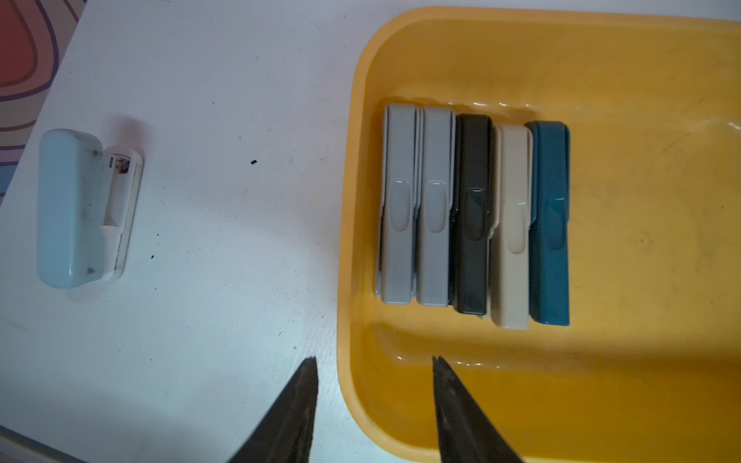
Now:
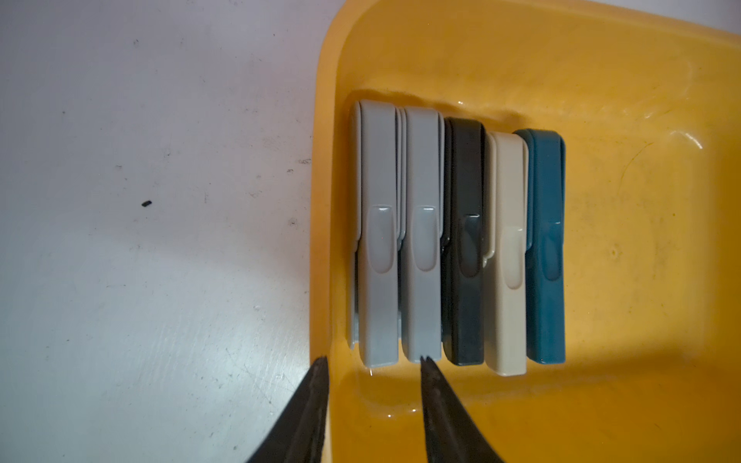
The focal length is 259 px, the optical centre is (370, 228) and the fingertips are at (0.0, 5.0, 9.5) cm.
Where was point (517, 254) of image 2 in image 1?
[520, 224]
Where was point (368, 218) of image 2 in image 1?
[389, 189]
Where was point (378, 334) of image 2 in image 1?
[393, 279]
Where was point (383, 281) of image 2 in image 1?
[399, 237]
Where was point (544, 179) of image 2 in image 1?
[549, 160]
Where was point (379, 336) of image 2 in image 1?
[395, 280]
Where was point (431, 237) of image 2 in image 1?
[441, 206]
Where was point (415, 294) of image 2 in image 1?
[426, 250]
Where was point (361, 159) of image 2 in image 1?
[388, 144]
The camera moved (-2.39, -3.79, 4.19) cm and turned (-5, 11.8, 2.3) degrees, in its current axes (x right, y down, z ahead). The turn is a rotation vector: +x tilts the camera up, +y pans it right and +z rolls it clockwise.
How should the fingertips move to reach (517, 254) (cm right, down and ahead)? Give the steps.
Match in image 1: (520, 224)
Lens distortion: small
With the camera's turn undone = (520, 224) rotated by (5, -11.8, -2.3) degrees = (455, 198)
Parallax in x = 455 - 517 = -62 px
Pixels from centre = 455 - 370 = 85 px
Depth = (focal length * move right - pixels from centre * move ahead) / parallax = (259 * (-2.39) - 85 * 4.19) / (-62) = (-619.01 - 356.15) / (-62) = -975.16 / (-62) = 15.7 cm
Right of the camera = (x - centre x) * depth / focal length = (517 - 370) * 15.7 / 259 = 8.9 cm
Down from the camera = (y - centre y) * depth / focal length = (254 - 228) * 15.7 / 259 = 1.6 cm
Offset = (right, down, depth) - fingertips = (8.9, 1.6, 15.7) - (0.0, 5.0, 9.5) = (8.9, -3.4, 6.2) cm
Between the fingers? no
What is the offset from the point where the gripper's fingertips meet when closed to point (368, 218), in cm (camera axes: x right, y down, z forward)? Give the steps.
Match in image 1: (389, 189)
Lens distortion: small
With the camera's turn undone = (389, 189) rotated by (5, -11.8, -2.3) degrees = (333, 165)
Parallax in y = 165 - 218 = -53 px
Pixels from centre = 165 - 228 = -63 px
Depth = (focal length * move down - pixels from centre * move ahead) / parallax = (259 * (-3.79) - (-63) * 4.19) / (-53) = (-981.61 - (-263.97)) / (-53) = -717.64 / (-53) = 13.5 cm
Right of the camera = (x - centre x) * depth / focal length = (368 - 370) * 13.5 / 259 = -0.1 cm
Down from the camera = (y - centre y) * depth / focal length = (218 - 228) * 13.5 / 259 = -0.5 cm
Offset = (right, down, depth) - fingertips = (-0.1, -0.5, 13.5) - (0.0, 5.0, 9.5) = (-0.1, -5.5, 4.0) cm
Between the fingers? no
